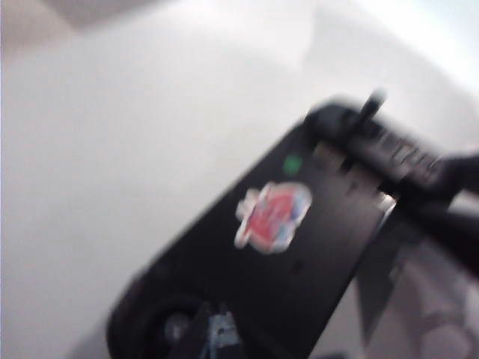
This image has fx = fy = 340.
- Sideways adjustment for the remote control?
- 3.7 centimetres right.
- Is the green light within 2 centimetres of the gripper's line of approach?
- No.
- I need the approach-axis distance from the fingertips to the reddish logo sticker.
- 8.8 centimetres.
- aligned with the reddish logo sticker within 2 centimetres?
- No.
